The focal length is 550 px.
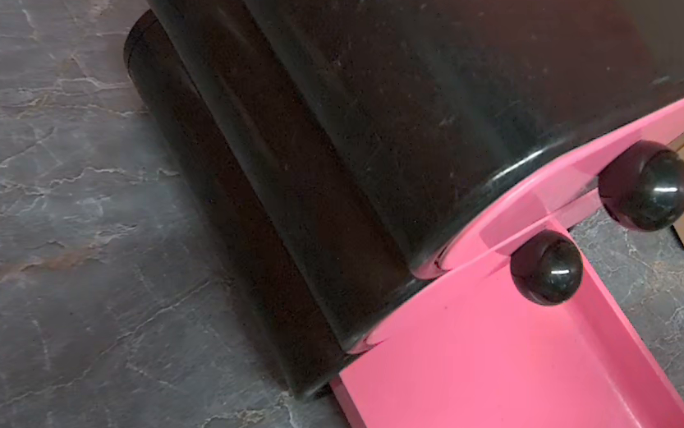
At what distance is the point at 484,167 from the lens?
13.7cm

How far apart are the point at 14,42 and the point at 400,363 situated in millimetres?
267

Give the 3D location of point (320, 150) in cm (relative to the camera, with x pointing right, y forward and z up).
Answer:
(-0.7, 19.5, 2.1)

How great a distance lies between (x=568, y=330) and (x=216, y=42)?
25.0cm

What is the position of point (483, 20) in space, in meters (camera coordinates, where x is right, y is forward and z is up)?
(0.040, 0.151, 0.051)

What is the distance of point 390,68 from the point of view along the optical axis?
0.154m

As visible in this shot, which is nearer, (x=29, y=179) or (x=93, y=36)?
(x=29, y=179)

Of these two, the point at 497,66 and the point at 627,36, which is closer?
the point at 497,66

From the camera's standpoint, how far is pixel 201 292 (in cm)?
28.2

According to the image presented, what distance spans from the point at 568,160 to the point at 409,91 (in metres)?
0.047

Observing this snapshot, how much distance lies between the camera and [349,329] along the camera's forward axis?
0.191 meters

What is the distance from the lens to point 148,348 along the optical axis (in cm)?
26.1

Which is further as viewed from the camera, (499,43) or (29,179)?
(29,179)

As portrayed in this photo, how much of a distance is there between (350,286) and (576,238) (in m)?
0.266

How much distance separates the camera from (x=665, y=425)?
302 millimetres

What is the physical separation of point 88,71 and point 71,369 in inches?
6.37

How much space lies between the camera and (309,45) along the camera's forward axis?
17.1cm

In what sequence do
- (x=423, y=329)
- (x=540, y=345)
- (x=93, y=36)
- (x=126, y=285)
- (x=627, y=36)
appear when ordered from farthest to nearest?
(x=93, y=36) > (x=540, y=345) > (x=423, y=329) > (x=126, y=285) > (x=627, y=36)

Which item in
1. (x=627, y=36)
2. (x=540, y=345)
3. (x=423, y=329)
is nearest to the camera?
(x=627, y=36)

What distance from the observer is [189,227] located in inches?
11.72

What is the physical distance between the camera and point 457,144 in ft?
0.465

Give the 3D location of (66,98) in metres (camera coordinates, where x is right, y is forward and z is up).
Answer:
(-0.148, 0.313, 0.059)

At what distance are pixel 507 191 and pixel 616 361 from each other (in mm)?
229
